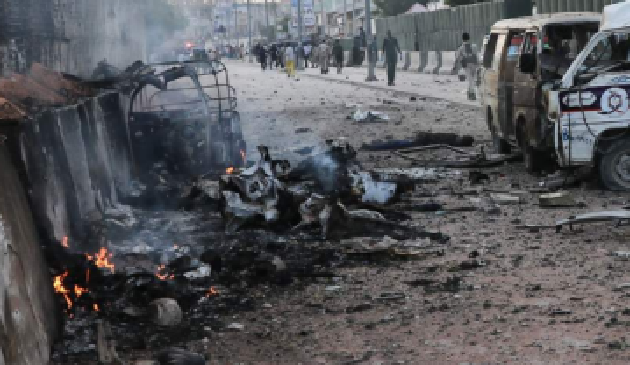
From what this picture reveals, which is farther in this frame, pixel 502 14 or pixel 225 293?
pixel 502 14

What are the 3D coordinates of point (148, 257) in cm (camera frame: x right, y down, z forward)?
(-145, 66, 1097)

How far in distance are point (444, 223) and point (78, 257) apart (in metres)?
4.04

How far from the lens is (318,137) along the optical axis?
21850 millimetres

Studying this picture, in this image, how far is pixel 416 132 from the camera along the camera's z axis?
2160cm

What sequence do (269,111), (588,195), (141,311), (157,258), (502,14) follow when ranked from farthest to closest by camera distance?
1. (502,14)
2. (269,111)
3. (588,195)
4. (157,258)
5. (141,311)

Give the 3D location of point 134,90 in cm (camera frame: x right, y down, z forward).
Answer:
(-228, -117, 1603)

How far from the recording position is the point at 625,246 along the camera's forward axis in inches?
390

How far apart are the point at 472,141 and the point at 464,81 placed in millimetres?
18843

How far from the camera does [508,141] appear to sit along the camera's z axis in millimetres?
16347

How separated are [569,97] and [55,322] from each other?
266 inches

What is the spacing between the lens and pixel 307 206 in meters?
12.1

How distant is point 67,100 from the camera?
13834 mm

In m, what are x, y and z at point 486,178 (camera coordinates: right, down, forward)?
(2.13, -0.06, 15.09)

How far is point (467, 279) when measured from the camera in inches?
364

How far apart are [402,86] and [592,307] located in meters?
30.1

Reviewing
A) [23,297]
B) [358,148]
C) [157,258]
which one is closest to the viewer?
[23,297]

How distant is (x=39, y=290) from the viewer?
7.77 meters

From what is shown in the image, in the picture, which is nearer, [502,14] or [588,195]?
[588,195]

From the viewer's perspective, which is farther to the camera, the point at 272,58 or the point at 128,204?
the point at 272,58

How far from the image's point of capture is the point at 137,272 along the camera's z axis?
30.9 feet

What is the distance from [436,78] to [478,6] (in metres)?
4.94

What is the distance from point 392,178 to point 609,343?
673cm
